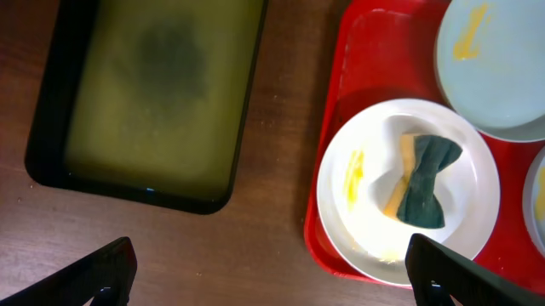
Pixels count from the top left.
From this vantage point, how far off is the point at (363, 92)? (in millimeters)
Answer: 298 mm
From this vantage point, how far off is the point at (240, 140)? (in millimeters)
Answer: 288 mm
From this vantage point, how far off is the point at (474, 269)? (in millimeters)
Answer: 67 mm
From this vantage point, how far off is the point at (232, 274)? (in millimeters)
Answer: 286 mm
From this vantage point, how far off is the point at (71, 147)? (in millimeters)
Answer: 279 mm
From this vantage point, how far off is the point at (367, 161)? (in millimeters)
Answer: 294 mm
